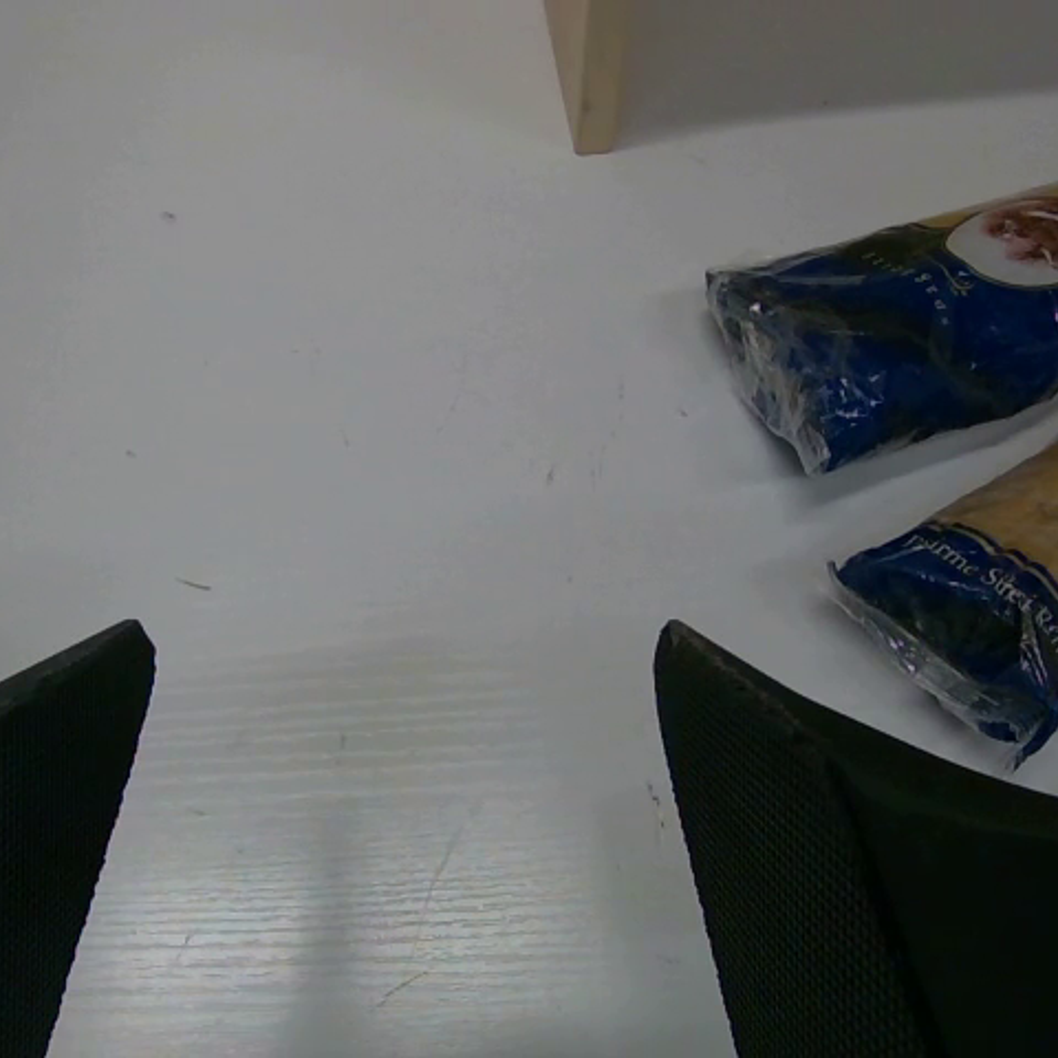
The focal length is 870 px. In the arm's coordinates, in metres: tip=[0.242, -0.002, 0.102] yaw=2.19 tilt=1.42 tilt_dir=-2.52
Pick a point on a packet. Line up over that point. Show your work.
Packet: pixel (884, 340)
Where the gripper would land: (432, 784)
Error right in the image ≈ 0.131 m
Error up in the image ≈ 0.112 m
Image right, in the arm's axes = (cos(yaw), sin(yaw)) = (cos(2.19), sin(2.19)) = (-0.580, 0.814)
Image up, in the arm's axes = (-sin(yaw), cos(yaw)) = (-0.814, -0.580)
Move = error right × image right + error up × image up = 0.131 × (-0.580, 0.814) + 0.112 × (-0.814, -0.580) = (-0.167, 0.042) m
Target = tip + move = (0.242, -0.002) + (-0.167, 0.042) = (0.075, 0.040) m
Length of the move = √((-0.167)² + 0.042²) = 0.172 m
Lined up already (within 0.02 m)? 0.172 ≥ 0.02, so no
